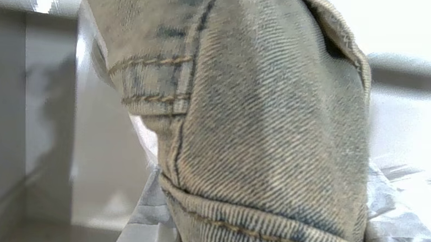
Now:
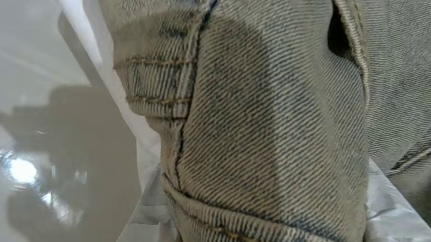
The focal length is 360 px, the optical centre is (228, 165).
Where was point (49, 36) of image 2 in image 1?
out of view
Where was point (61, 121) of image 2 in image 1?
out of view
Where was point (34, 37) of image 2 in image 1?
out of view
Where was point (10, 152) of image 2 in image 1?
out of view
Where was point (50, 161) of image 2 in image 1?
out of view
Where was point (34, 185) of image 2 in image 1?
out of view
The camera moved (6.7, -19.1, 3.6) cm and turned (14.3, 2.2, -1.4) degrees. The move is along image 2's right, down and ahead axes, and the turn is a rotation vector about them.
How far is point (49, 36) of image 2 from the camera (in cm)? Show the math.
In image 1: out of view, so can't triangulate
Estimated depth ≈ 23.1 cm
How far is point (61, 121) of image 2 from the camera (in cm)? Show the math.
In image 1: out of view, so can't triangulate
Estimated depth ≈ 23.1 cm
